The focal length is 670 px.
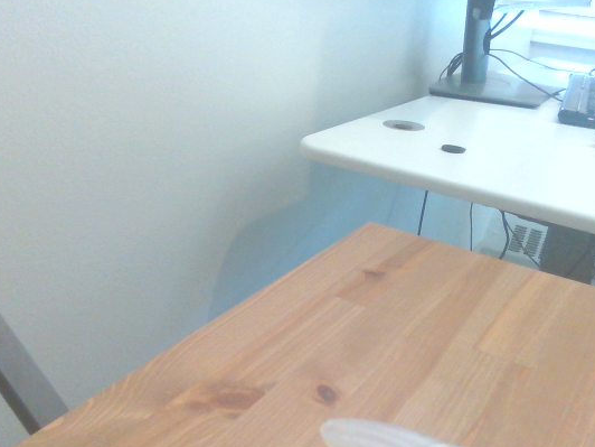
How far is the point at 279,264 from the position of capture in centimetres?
111.9

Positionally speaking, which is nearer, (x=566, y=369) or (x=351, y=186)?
(x=566, y=369)

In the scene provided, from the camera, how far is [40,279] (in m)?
0.73

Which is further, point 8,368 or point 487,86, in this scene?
point 487,86

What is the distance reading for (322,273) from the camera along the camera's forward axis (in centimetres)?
62.3

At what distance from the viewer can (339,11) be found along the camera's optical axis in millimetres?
1051

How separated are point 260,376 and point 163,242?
435 millimetres

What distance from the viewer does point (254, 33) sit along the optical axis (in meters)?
0.90

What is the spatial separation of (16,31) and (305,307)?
1.186 feet

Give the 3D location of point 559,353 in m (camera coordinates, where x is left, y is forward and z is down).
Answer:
(-0.205, 0.531, 0.102)

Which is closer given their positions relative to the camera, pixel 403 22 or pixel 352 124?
pixel 352 124

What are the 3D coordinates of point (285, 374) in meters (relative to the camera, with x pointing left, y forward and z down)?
(0.008, 0.472, 0.106)

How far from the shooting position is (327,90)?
3.564ft

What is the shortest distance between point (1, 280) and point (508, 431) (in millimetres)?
505

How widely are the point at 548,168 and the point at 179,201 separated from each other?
18.83 inches

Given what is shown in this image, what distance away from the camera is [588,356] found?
20.84 inches

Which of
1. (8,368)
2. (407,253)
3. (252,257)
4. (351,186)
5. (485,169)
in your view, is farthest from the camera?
(351,186)

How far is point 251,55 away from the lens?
90.5 centimetres

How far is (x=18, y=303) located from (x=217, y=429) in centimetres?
38.6

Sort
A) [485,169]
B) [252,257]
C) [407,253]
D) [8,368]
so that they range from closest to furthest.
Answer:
1. [8,368]
2. [407,253]
3. [485,169]
4. [252,257]

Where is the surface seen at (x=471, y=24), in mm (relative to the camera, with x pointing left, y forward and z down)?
(-319, 1249, -366)

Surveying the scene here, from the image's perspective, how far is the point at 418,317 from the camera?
0.56m

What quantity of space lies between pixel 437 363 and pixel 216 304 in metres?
0.55
